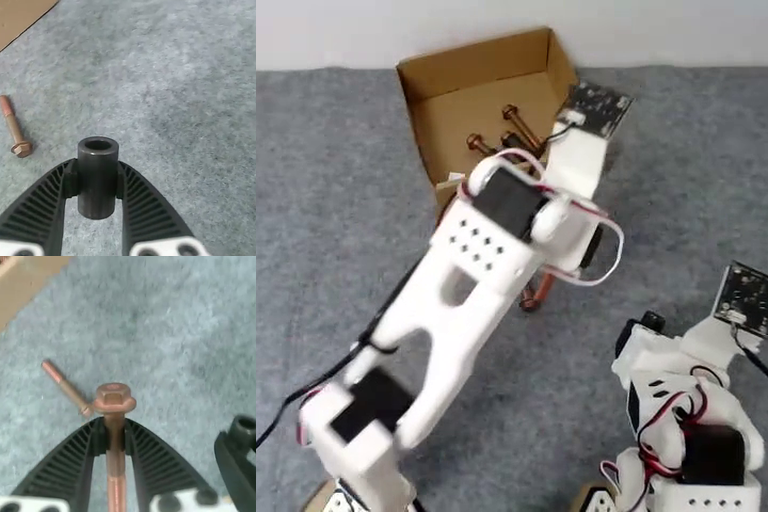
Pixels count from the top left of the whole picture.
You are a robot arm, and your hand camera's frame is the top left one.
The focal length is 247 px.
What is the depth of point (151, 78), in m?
0.232
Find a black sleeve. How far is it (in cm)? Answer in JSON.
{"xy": [96, 179], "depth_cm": 10.4}
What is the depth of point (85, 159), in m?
0.103
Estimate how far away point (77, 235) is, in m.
0.215
